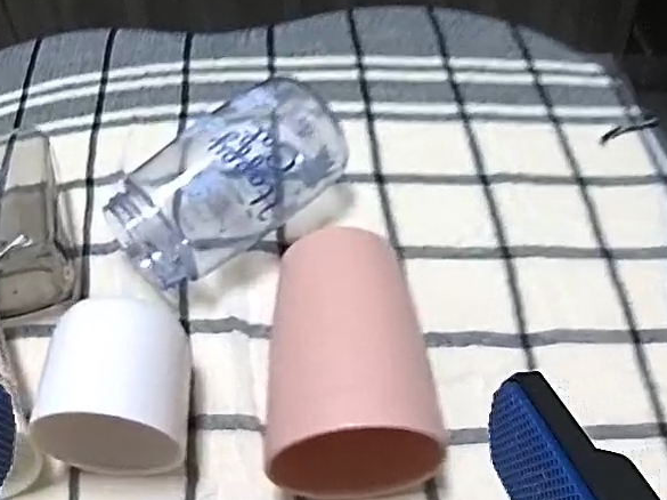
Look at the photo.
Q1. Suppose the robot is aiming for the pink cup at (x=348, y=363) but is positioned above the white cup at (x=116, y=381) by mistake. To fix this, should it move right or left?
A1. right

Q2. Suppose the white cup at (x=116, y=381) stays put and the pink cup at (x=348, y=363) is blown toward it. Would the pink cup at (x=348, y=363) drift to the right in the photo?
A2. no

